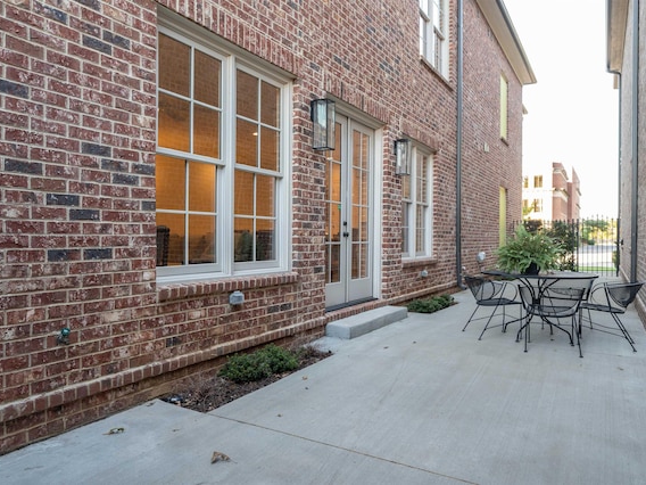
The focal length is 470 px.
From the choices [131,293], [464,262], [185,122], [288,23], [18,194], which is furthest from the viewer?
[464,262]

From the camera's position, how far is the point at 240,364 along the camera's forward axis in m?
3.77

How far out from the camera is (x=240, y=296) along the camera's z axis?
391 cm

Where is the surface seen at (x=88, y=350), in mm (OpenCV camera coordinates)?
(-1418, 650, 2812)

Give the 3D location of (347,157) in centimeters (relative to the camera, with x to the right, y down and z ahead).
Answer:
(31, -107, 591)

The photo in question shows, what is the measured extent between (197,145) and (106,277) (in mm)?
1322

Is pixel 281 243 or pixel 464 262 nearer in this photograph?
pixel 281 243

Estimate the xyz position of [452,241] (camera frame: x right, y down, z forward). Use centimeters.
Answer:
(251, -1, 910)

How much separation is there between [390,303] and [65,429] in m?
4.64

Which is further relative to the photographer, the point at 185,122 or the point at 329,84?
the point at 329,84

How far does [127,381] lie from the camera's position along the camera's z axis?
9.93 feet

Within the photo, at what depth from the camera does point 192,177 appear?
12.1 ft

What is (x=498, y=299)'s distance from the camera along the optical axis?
5.62 metres

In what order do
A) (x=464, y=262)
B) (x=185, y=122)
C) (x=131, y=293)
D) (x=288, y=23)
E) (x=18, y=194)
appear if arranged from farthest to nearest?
(x=464, y=262) > (x=288, y=23) > (x=185, y=122) > (x=131, y=293) > (x=18, y=194)

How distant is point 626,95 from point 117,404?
11360 mm

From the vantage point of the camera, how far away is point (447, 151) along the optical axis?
882 cm

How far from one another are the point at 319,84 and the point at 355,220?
1.83 meters

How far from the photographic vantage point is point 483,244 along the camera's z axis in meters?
11.2

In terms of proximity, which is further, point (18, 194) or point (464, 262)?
point (464, 262)

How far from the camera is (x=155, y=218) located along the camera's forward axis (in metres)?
3.27

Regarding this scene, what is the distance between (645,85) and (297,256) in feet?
17.6

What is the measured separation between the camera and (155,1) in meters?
3.23

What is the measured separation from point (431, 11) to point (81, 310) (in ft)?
25.9
